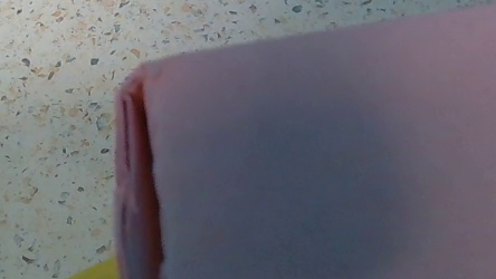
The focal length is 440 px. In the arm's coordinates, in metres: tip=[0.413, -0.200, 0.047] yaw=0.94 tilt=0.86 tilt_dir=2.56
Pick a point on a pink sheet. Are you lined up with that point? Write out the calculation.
Pink sheet: pixel (409, 211)
Where the gripper would land if lowered vertically: (210, 266)
Offset right in the image ≈ 0.021 m
Offset up in the image ≈ 0.002 m
Image right, in the arm's axes = (cos(yaw), sin(yaw)) = (cos(0.94), sin(0.94)) = (0.590, 0.808)
Image up, in the arm's axes = (-sin(yaw), cos(yaw)) = (-0.808, 0.590)
Move = offset right × image right + offset up × image up = 0.021 × (0.590, 0.808) + 0.002 × (-0.808, 0.590) = (0.011, 0.018) m
New position = tip + move = (0.413, -0.200) + (0.011, 0.018) = (0.424, -0.182) m
Distance to move = √(0.011² + 0.018²) = 0.021 m
Lined up (within 0.02 m)? 0.021 ≥ 0.02, so no
